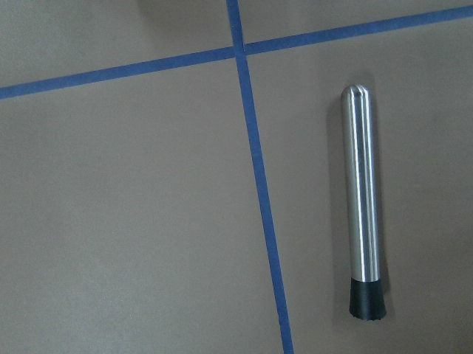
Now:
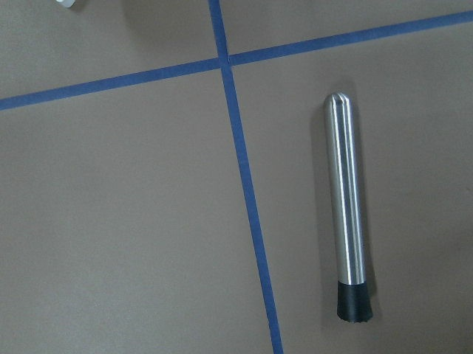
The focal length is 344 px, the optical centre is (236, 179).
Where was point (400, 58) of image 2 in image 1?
[422, 50]
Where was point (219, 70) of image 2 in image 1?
[233, 59]
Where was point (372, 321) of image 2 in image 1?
[385, 319]
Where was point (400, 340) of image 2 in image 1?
[413, 339]
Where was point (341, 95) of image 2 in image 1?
[360, 87]
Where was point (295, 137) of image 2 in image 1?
[311, 130]
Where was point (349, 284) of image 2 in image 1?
[363, 281]
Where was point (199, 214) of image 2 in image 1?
[211, 208]
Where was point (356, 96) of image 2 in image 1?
[375, 88]
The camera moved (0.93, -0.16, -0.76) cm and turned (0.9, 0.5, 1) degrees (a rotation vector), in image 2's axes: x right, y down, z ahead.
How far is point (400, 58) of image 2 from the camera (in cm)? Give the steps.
Same point in image 1: (422, 50)
Lens distortion: small
Corrected for the turn = (422, 50) rotated by (-0.9, -0.5, -1) degrees = (415, 54)
Parallax in x = 415 - 400 = 15 px
Pixels from centre = 415 - 236 = 179 px
Depth = (focal length × move right - pixels from centre × move ahead) / parallax = (344 × 0.93 - 179 × (-0.76)) / 15 = (319.92 - (-136.04)) / 15 = 455.96 / 15 = 30.4 cm
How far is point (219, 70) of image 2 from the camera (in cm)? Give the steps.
Same point in image 1: (233, 59)
Lens distortion: small
Corrected for the turn = (233, 59) rotated by (-0.9, -0.5, -1) degrees = (228, 65)
Parallax in x = 228 - 219 = 9 px, too small to triangulate
Depth by eye ≈ 31.4 cm
